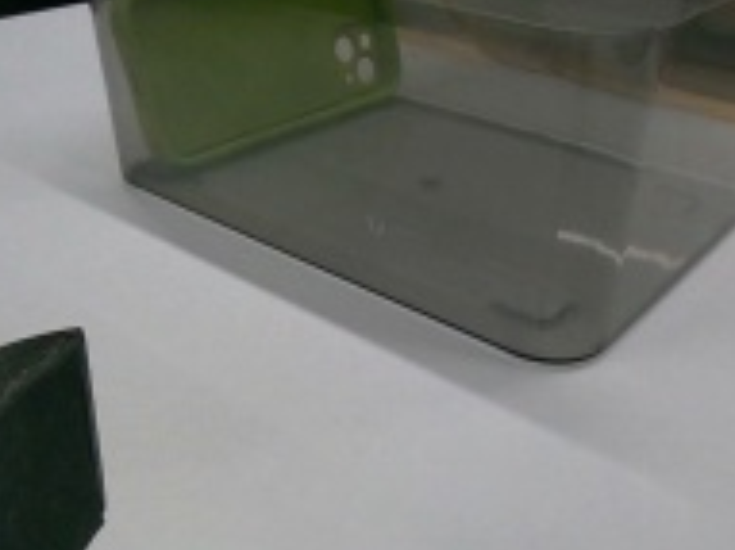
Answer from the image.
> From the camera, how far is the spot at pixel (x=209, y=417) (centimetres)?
I'd estimate 23.0 centimetres.
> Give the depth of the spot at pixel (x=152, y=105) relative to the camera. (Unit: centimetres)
Looks like 32.6 centimetres.
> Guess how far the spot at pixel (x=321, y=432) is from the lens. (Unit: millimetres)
Approximately 225 millimetres.
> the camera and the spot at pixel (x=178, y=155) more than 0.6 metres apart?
no
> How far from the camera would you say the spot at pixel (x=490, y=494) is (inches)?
Looks like 8.1 inches.
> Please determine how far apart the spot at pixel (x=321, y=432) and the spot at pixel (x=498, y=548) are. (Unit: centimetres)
The distance is about 5.9 centimetres.
